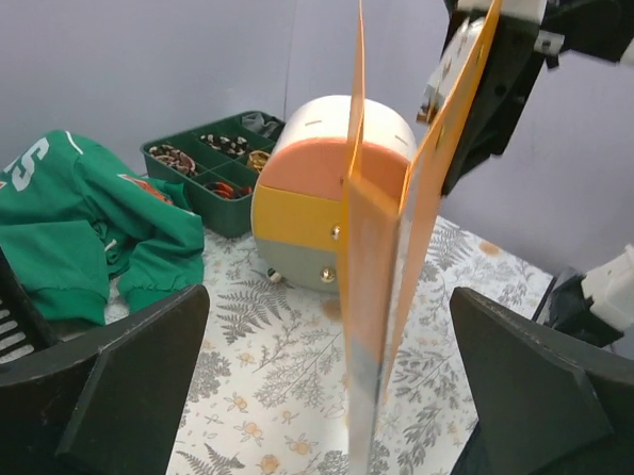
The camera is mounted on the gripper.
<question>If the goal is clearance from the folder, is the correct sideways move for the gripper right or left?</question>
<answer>left</answer>
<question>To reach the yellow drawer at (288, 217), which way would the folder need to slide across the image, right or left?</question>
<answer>left</answer>
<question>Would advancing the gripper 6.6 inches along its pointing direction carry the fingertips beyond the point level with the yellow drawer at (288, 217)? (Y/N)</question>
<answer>N</answer>
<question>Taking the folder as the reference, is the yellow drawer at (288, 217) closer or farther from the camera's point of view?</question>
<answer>farther</answer>
